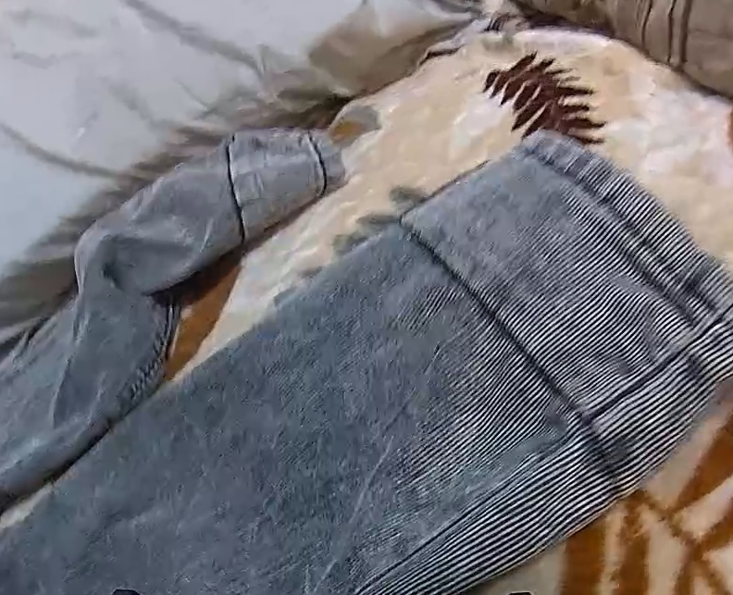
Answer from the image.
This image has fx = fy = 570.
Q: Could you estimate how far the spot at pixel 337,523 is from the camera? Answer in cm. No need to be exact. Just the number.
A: 16
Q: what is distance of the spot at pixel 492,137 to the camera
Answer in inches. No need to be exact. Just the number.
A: 12
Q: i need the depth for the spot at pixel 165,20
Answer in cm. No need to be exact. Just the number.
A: 40
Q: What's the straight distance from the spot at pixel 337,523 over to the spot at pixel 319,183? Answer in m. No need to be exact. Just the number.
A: 0.22
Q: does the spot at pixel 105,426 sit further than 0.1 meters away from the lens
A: yes
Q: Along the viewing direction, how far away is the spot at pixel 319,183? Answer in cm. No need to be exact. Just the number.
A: 33
